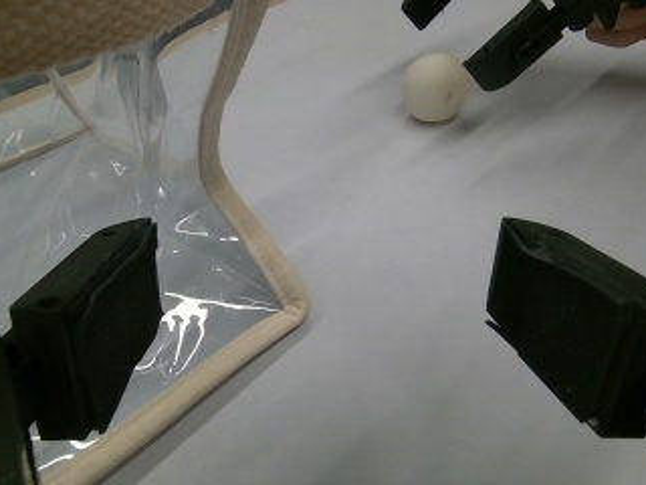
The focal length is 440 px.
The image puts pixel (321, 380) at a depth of 15.9 cm.
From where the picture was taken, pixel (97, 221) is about 23.5 cm away.
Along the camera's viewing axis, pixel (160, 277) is 19.9 cm out.
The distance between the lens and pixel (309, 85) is 33.9 cm.
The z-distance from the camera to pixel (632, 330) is 7.0 cm.
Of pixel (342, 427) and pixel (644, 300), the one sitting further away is pixel (342, 427).
